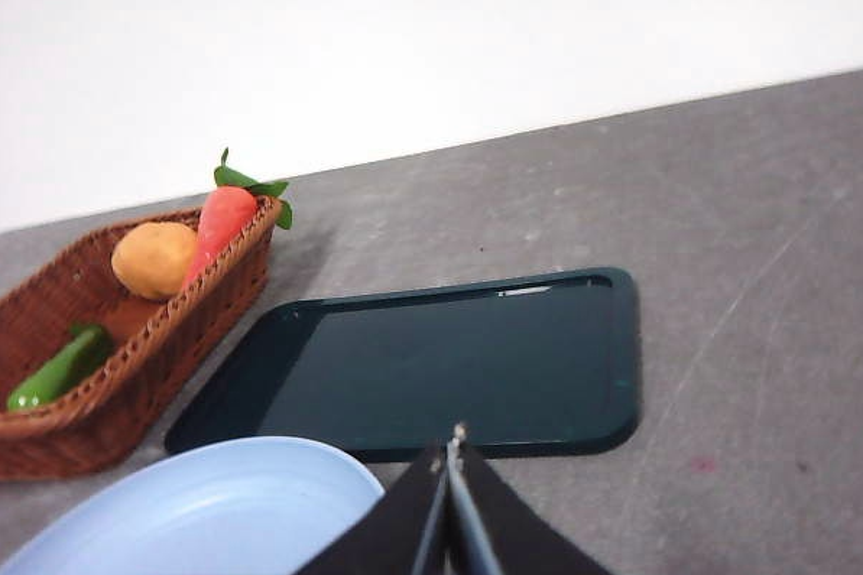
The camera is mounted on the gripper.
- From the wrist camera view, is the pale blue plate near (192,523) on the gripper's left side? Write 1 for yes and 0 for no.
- 1
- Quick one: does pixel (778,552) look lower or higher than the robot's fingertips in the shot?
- lower
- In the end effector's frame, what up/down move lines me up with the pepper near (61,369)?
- down 9.5 cm
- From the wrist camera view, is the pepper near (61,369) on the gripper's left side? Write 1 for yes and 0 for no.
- 1
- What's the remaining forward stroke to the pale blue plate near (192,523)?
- 16.2 cm
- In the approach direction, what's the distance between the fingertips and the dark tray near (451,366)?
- 24.2 cm
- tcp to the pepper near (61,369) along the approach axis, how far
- 26.4 cm
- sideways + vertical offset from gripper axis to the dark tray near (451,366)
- right 0.2 cm and down 8.4 cm
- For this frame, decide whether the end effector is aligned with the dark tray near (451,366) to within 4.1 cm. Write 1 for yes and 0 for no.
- 0
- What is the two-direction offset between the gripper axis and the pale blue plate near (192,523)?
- left 12.6 cm and down 13.3 cm
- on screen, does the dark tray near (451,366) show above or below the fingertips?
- above
